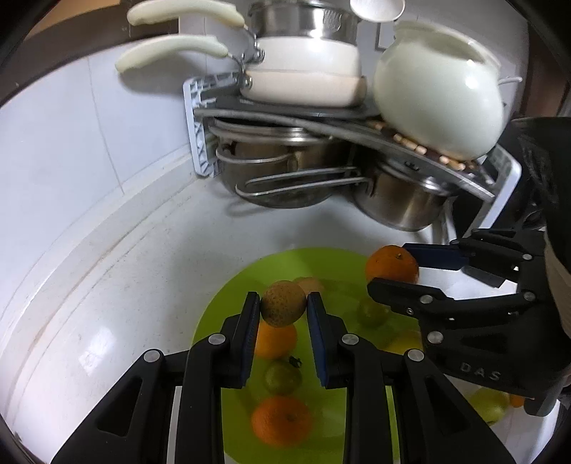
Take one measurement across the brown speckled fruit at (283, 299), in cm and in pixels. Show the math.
Physical size: about 2.5 cm
Edges: (283, 280), (283, 326)
Size in the image = 326 - 280 = 46 px
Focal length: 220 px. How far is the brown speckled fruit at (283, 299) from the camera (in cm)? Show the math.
Distance from the camera = focal length * physical size / size in the image = 220 * 2.5 / 46 = 12.0 cm
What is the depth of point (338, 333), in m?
0.081
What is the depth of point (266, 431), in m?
0.097
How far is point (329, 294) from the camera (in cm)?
20.3
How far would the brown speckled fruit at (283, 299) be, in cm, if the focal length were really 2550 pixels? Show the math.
Distance from the camera = focal length * physical size / size in the image = 2550 * 2.5 / 46 = 138.6 cm
